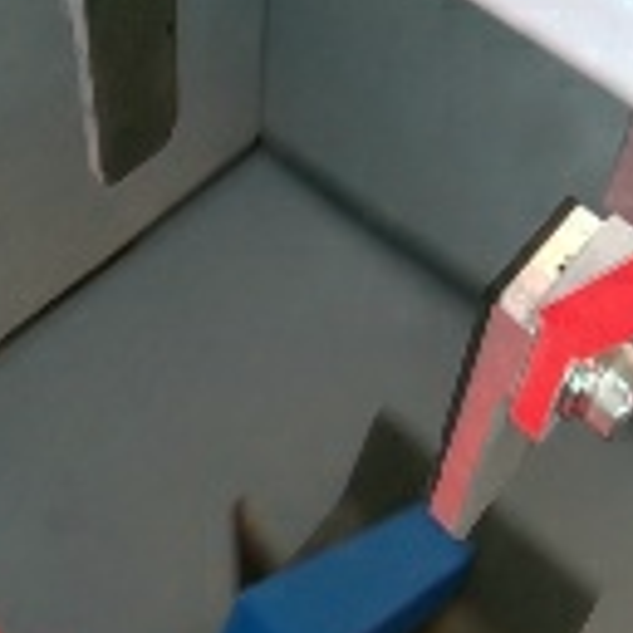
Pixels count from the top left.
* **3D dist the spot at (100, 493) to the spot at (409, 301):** 8.3 inches
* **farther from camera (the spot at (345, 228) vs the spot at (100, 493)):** the spot at (345, 228)
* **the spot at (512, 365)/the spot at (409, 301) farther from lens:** the spot at (409, 301)
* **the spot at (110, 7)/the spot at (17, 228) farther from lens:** the spot at (17, 228)
